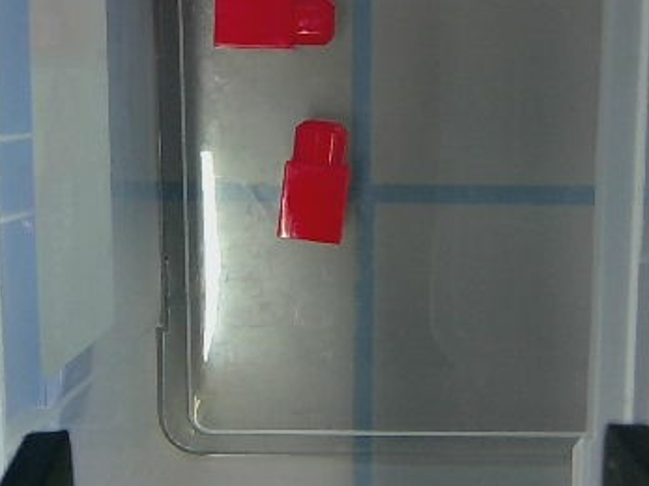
The lateral shift required before the jaws line up with the blocks is 0.9 centimeters to the left.
The blocks is at a depth of 41.0 centimeters.
